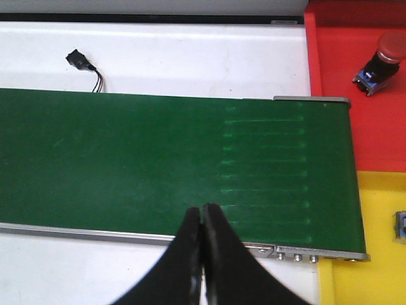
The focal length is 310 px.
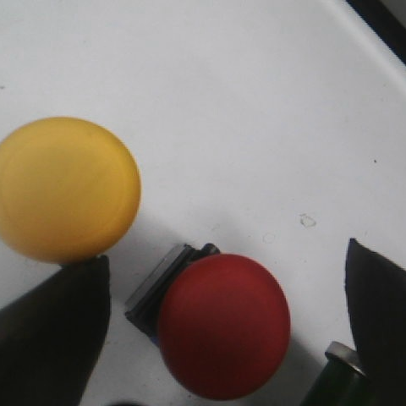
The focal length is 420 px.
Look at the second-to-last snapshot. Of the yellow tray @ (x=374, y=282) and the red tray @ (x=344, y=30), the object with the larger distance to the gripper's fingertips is the red tray.
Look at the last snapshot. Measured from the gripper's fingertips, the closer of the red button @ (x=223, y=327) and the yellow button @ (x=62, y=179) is the red button.
